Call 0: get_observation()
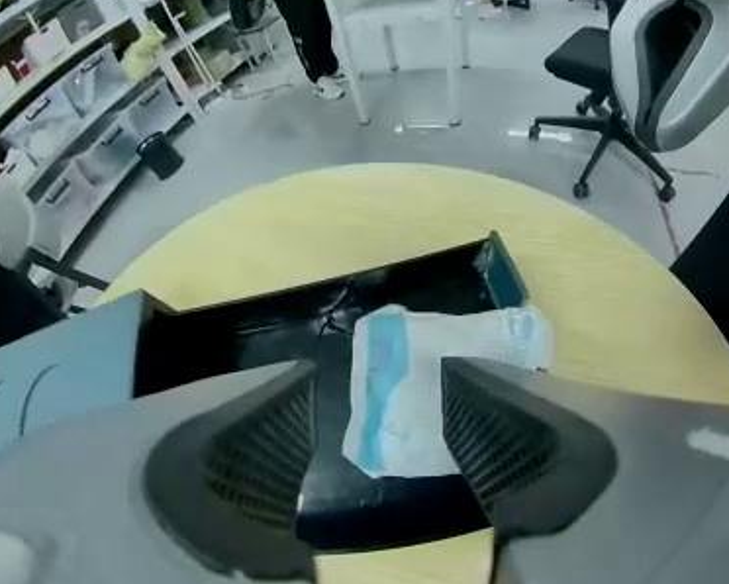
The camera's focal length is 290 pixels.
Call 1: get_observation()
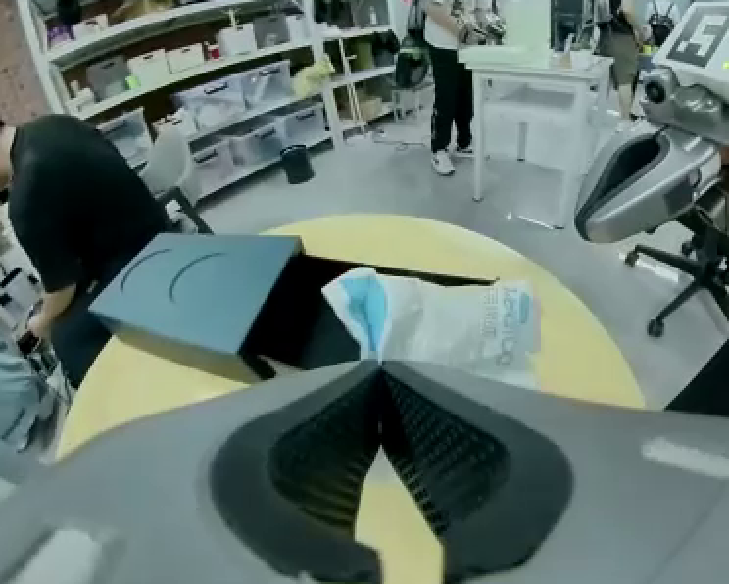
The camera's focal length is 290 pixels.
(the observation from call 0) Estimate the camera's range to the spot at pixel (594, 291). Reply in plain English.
17.1 cm or so.
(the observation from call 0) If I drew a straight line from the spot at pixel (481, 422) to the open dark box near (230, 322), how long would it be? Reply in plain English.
~16.0 cm
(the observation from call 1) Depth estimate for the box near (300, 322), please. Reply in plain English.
I'd estimate 32.2 cm.
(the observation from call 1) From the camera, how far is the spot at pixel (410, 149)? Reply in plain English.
Somewhere near 226.7 cm.
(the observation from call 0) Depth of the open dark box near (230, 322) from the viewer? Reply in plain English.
Looks like 18.8 cm.
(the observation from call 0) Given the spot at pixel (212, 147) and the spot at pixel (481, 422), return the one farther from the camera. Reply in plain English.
The spot at pixel (212, 147) is deeper.
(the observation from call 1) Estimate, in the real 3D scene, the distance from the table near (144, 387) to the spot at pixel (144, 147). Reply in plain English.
Roughly 200.4 cm in a straight line.
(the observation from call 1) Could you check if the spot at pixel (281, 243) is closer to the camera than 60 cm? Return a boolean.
True
